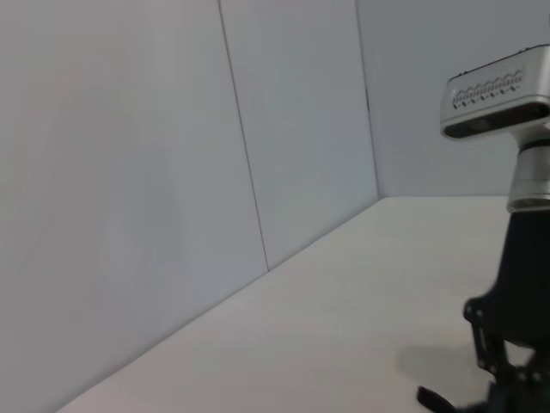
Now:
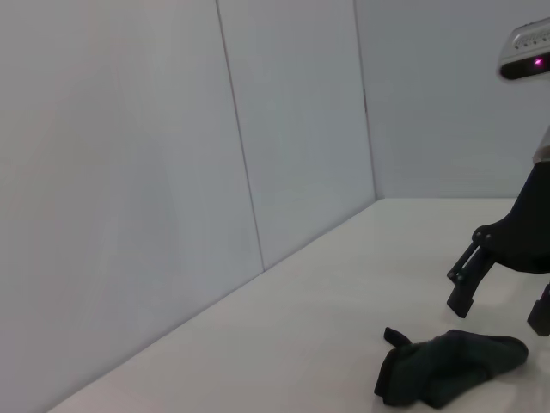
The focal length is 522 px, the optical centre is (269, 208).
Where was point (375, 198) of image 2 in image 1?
[378, 196]
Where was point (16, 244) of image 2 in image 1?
[23, 247]
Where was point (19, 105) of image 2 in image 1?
[24, 109]
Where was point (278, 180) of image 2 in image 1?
[280, 180]
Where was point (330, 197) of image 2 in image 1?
[333, 196]
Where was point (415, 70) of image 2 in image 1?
[417, 69]
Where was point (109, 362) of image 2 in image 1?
[115, 362]
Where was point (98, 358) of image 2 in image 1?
[104, 358]
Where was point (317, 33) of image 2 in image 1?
[319, 33]
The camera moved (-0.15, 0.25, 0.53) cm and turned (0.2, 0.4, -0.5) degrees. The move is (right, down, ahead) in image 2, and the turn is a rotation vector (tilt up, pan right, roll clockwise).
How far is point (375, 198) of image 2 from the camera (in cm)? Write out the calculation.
Match in image 1: (378, 196)
Lens distortion: small
Corrected for the turn = (378, 196) rotated by (-0.2, -0.4, 0.5) degrees = (374, 199)
Parallax in x = 374 - 375 = -1 px, too small to triangulate
Estimated depth ≈ 107.0 cm
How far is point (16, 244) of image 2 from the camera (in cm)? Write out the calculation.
Match in image 1: (23, 247)
Lens distortion: small
Corrected for the turn = (23, 247) rotated by (-0.2, -0.4, 0.5) degrees = (18, 247)
Parallax in y = 247 - 244 = 3 px, too small to triangulate
Estimated depth ≈ 49.7 cm
